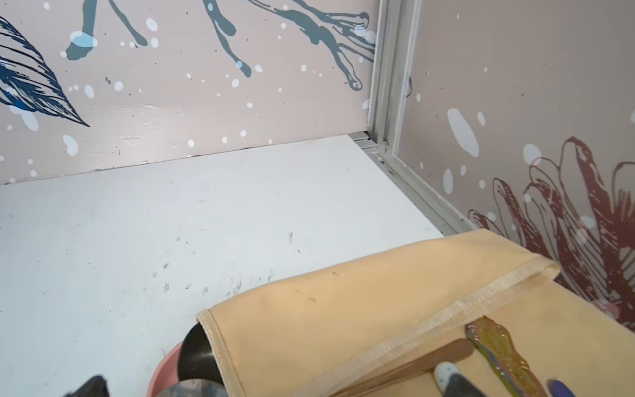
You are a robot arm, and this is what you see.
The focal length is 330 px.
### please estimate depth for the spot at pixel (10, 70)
15 in.

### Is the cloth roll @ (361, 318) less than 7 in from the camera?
No.

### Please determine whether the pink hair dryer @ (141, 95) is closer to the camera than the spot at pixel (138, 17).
I can't spot any pink hair dryer.

